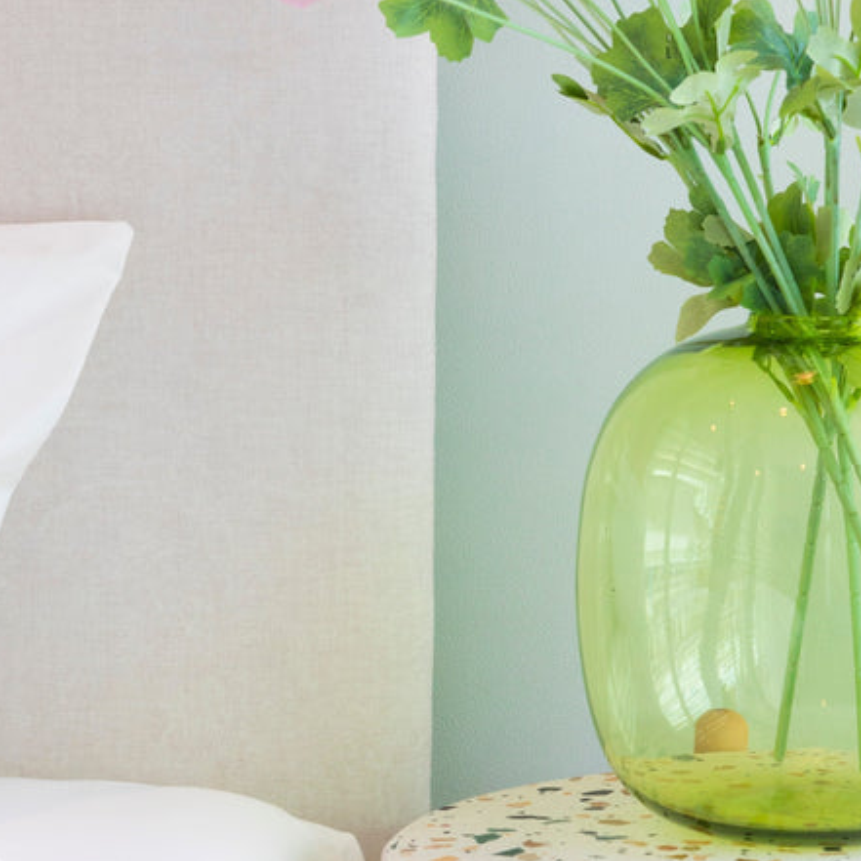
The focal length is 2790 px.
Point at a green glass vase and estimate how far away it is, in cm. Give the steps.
Pixel: (813, 584)
Edges: (813, 319), (813, 838)
Size in the image = 838 - 319 = 519 px
True size ~ 24.8 cm
Depth = focal length * true size / size in the image = 2790 * 24.8 / 519 = 133.3 cm
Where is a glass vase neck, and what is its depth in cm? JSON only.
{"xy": [813, 328], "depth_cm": 135.6}
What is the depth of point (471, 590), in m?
1.659
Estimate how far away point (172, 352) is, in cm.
153.0
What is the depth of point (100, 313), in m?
1.483
